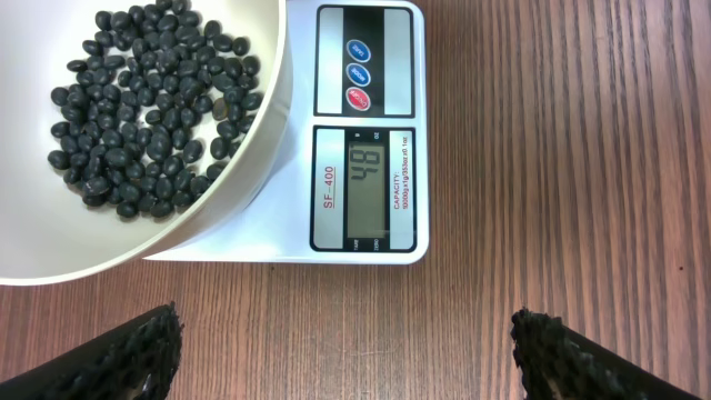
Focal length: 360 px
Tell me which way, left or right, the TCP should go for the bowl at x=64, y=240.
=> left
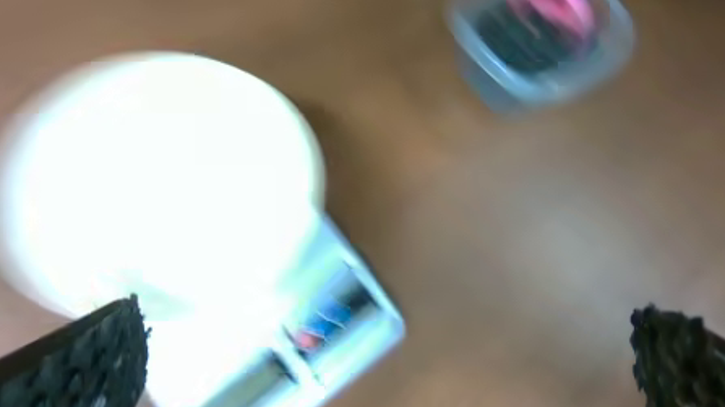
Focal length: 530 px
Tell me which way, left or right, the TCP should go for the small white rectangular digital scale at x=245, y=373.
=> left
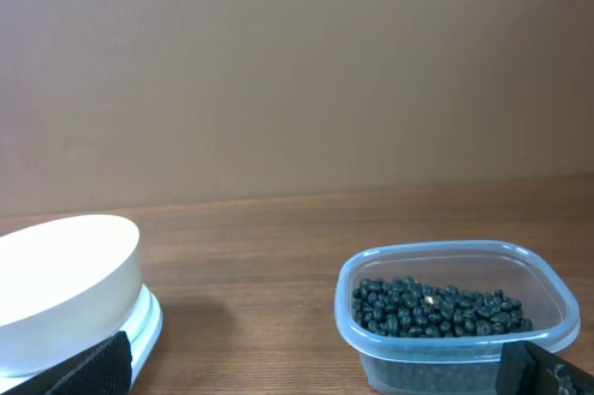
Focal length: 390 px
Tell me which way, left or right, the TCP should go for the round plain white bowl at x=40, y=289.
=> left
